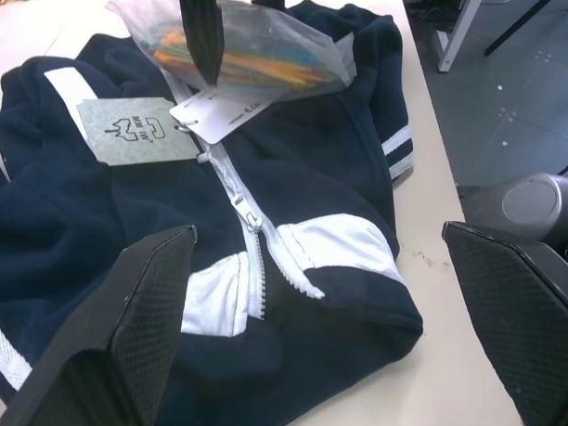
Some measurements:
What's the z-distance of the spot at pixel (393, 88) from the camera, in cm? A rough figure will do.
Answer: 28 centimeters
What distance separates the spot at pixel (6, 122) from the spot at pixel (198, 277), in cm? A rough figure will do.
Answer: 19 centimeters
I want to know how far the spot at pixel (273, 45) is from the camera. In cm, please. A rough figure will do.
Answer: 25 centimeters
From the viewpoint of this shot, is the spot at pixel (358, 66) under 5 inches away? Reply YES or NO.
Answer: NO
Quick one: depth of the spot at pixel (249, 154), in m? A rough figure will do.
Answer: 0.24 meters
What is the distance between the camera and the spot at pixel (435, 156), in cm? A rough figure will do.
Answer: 26 centimeters
